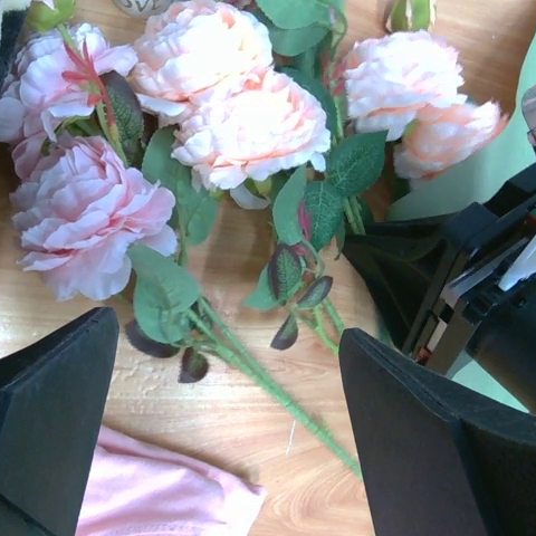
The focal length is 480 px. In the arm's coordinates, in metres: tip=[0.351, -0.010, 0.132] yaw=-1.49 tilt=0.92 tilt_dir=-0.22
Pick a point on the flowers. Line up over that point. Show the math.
Flowers: pixel (221, 112)
Where the gripper would land: (160, 310)
Gap right in the picture: about 0.021 m
Gap up in the picture: about 0.090 m
Picture right, in the arm's axes = (cos(yaw), sin(yaw)) = (cos(-1.49), sin(-1.49)) = (0.081, -0.997)
Picture up, in the arm's axes = (-sin(yaw), cos(yaw)) = (0.997, 0.081)
Move = gap right * picture right + gap up * picture up = 0.021 * (0.081, -0.997) + 0.090 * (0.997, 0.081) = (0.091, -0.014) m
Goal = tip + move = (0.351, -0.010) + (0.091, -0.014) = (0.442, -0.024) m
Distance to move = sqrt(0.091^2 + (-0.014)^2) = 0.092 m
Lined up to begin with (within 0.02 m)? 0.092 >= 0.02, so no
